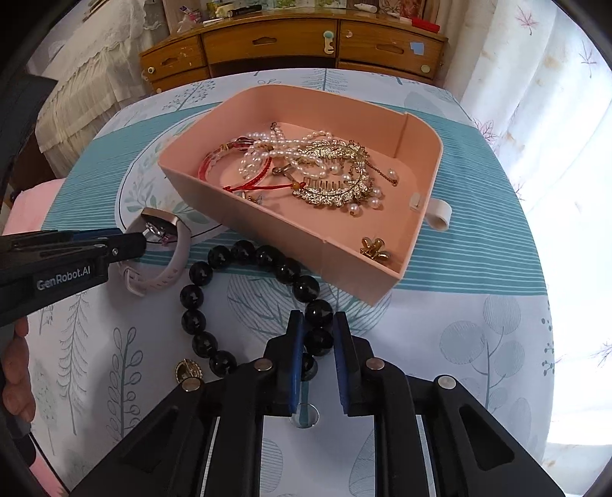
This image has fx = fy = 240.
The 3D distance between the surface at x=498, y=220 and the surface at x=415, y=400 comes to 219mm.
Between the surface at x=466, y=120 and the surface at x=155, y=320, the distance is 484mm.
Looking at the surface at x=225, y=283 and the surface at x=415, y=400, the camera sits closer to the surface at x=415, y=400.
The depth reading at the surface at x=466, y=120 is 277mm.
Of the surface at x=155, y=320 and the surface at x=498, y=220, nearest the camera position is the surface at x=155, y=320.
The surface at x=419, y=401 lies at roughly 64mm from the camera.
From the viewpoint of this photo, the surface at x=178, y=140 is 164mm away.
